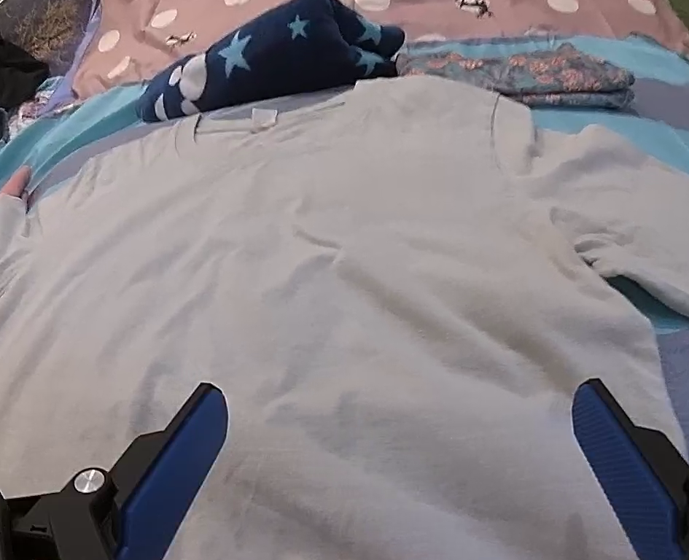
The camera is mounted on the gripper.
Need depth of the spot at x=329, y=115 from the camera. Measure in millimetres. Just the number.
358

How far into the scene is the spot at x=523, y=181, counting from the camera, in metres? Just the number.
0.254

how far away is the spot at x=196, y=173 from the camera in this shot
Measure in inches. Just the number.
13.2

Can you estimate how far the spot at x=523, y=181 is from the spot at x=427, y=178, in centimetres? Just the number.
6.0

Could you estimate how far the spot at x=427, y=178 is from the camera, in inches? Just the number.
10.6

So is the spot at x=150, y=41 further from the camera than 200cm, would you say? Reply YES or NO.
NO.

